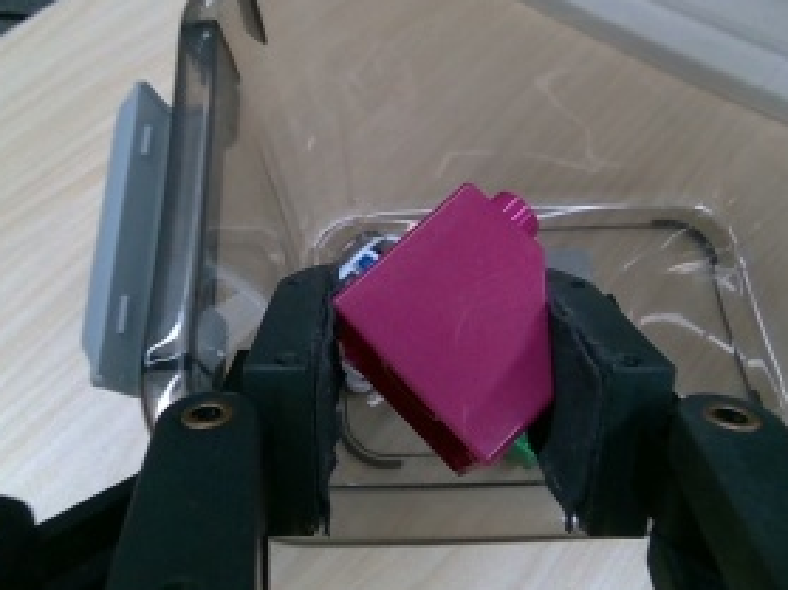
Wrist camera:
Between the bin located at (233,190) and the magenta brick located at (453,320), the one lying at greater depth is the bin.
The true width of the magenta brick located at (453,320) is 33 millimetres.
